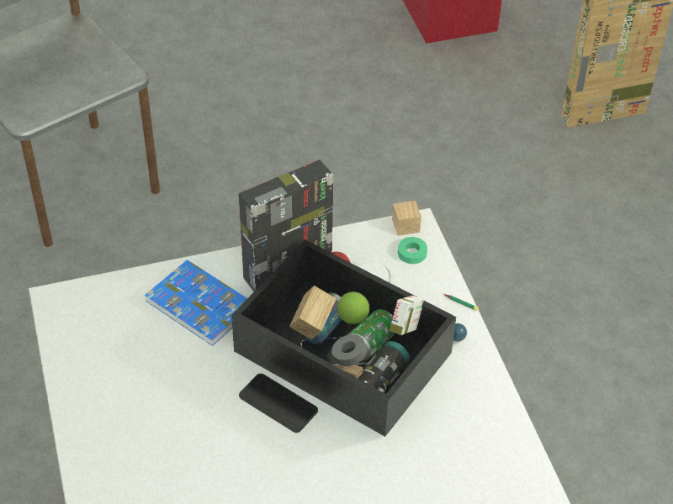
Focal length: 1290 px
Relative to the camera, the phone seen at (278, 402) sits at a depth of 262 centimetres.
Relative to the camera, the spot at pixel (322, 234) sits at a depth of 282 centimetres.
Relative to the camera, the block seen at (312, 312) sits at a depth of 262 centimetres.
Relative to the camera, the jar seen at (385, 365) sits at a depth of 261 centimetres.
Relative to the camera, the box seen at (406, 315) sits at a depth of 259 centimetres.
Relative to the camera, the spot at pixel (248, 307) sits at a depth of 265 centimetres.
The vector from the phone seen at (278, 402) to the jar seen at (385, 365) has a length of 23 centimetres.
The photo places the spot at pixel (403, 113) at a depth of 432 centimetres.
